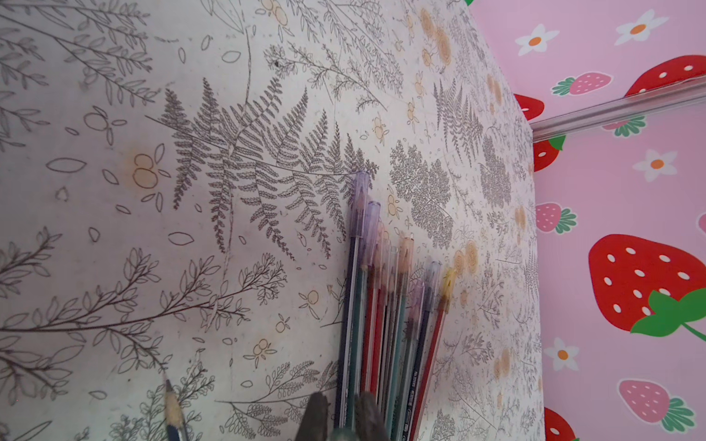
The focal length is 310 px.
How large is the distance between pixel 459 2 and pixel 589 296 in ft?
1.88

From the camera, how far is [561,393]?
0.63 m

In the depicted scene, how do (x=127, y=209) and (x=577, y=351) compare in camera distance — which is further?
(x=577, y=351)

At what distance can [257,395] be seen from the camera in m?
0.15

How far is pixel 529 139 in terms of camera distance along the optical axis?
0.69m

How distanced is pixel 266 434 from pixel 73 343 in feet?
0.31

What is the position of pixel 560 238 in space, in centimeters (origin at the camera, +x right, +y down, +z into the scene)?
(45.0, 3.9, 68.9)

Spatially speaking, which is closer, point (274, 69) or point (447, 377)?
point (274, 69)

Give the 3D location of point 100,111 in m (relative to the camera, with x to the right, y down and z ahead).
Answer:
(-0.096, -0.039, 0.116)

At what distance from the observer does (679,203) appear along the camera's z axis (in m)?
0.58

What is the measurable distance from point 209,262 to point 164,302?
0.078 feet

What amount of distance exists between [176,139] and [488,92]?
0.48 metres

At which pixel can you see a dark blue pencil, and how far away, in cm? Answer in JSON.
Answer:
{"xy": [178, 434], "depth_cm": 12.2}

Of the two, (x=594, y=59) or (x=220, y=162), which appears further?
(x=594, y=59)

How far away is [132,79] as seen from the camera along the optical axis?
0.409ft

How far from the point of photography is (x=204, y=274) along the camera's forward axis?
0.454 ft

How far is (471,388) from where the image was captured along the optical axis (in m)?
0.35

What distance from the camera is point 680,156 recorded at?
0.60m
